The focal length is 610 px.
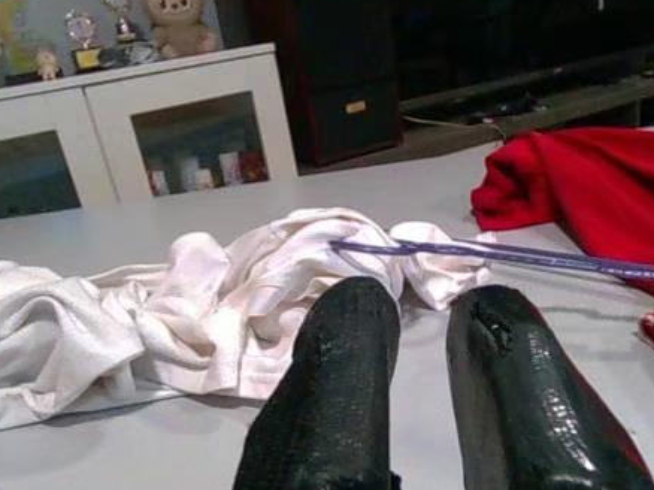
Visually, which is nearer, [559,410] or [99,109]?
[559,410]

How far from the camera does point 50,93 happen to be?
3.716 ft

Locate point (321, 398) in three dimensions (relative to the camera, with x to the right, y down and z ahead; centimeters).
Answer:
(0.0, 1.7, 6.6)

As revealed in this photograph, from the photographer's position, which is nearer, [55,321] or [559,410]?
[559,410]

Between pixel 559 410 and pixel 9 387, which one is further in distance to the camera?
pixel 9 387

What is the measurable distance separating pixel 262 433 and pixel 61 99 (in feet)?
3.976

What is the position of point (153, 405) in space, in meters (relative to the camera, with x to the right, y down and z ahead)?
(-0.102, 0.095, 0.361)

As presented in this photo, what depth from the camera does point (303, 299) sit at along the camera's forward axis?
1.183ft

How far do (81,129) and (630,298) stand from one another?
105.8 cm

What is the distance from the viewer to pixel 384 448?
2.46 inches

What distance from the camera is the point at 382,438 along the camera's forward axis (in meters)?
0.063

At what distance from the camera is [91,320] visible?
0.341 m

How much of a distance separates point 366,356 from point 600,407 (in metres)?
0.028

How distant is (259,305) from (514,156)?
340 mm

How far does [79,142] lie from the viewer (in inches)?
46.23

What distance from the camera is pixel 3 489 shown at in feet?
1.031

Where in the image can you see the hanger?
(557, 263)

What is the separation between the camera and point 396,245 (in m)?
0.378
